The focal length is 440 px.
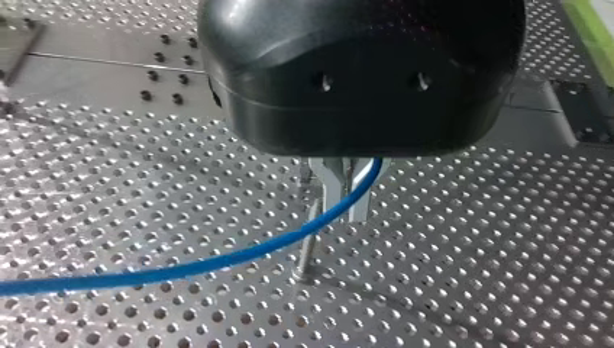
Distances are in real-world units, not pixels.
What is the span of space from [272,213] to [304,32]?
30.7 cm

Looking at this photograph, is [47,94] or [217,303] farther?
[47,94]

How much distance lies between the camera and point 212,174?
391 millimetres

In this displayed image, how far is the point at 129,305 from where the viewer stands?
0.314 metres

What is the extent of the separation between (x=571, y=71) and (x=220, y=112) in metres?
0.438

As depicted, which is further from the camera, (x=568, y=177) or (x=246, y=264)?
(x=568, y=177)

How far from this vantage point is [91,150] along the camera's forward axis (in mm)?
390

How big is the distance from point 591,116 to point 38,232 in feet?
1.848

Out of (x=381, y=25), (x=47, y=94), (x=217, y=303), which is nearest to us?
(x=381, y=25)

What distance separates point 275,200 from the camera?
383 mm

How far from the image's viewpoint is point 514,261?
378mm

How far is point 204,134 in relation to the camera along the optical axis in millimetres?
418

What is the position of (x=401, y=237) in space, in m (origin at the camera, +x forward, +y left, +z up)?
(0.379, -0.078, -0.046)

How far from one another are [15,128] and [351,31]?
0.422 meters

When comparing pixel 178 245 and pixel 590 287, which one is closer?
pixel 178 245

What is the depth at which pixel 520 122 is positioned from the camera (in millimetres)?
488

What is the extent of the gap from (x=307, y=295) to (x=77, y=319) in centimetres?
16.1

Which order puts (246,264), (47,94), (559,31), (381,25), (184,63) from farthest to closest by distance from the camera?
(559,31) → (184,63) → (47,94) → (246,264) → (381,25)

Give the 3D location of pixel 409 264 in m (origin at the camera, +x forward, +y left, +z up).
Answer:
(0.363, -0.081, -0.067)

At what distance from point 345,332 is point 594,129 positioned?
1.222 feet

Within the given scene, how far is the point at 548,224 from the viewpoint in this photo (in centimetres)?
40.6

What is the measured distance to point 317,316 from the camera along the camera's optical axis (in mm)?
326

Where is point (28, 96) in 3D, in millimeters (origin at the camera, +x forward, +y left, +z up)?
(417, 267, 82)
